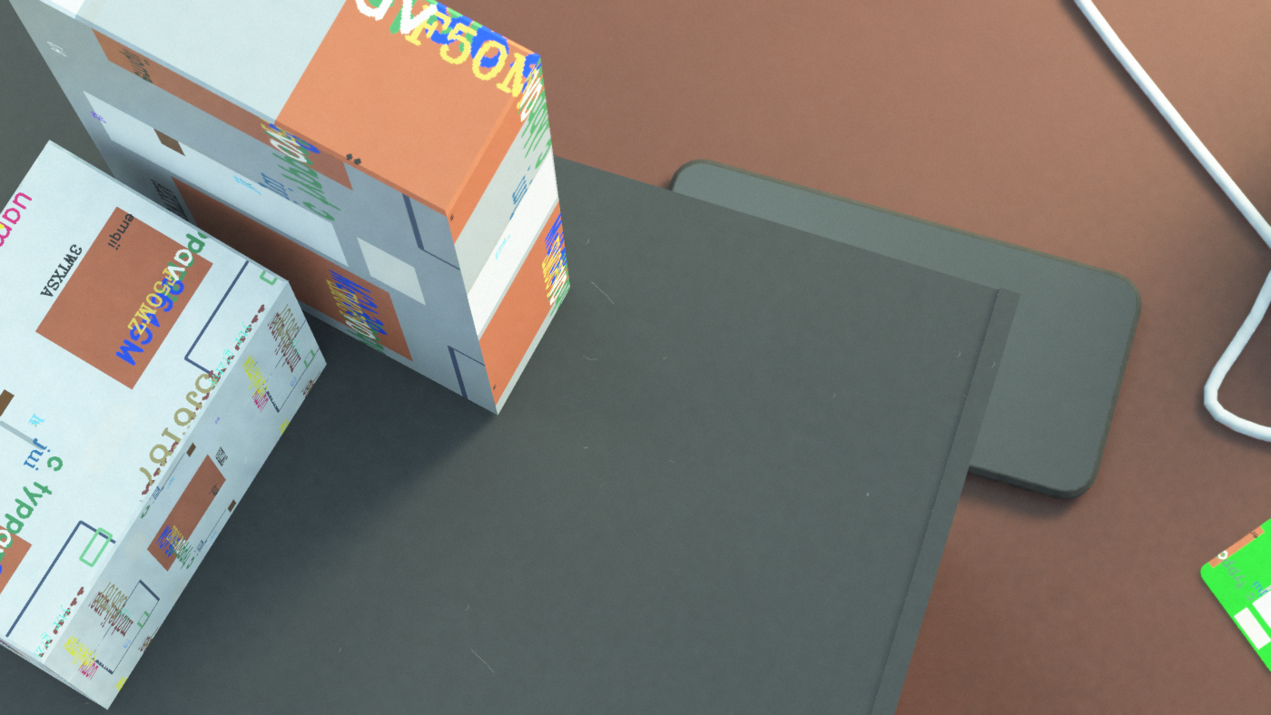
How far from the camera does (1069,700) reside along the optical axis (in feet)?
3.748

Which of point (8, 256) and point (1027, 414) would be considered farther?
point (1027, 414)

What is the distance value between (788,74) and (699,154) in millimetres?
41

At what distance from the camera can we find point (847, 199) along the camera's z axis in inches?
46.10

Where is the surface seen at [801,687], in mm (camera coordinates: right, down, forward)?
(39, 77, 823)

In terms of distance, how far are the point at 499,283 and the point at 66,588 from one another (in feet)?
0.364

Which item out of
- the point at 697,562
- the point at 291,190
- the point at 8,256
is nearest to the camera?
the point at 291,190

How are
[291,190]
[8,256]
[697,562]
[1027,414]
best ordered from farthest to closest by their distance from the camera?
[1027,414] → [697,562] → [8,256] → [291,190]

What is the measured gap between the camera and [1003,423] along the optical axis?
1.153 metres

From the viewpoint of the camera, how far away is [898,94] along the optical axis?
1186 millimetres

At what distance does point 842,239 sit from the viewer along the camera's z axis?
116.7 centimetres

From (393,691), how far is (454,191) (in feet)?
0.669

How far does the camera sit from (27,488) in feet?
2.450

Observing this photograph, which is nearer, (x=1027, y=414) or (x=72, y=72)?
(x=72, y=72)

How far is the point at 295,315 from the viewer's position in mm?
781

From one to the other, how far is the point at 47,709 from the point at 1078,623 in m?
0.428

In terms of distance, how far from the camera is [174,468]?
75.4 centimetres

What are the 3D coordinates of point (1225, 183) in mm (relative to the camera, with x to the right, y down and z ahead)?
(195, -58, 1173)

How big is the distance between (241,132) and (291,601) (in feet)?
0.592

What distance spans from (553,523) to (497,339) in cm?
6.9

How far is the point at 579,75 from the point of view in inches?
46.79

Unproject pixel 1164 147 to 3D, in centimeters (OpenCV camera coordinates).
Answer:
(17.6, -7.0, 118.1)

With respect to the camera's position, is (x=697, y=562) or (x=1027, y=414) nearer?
(x=697, y=562)
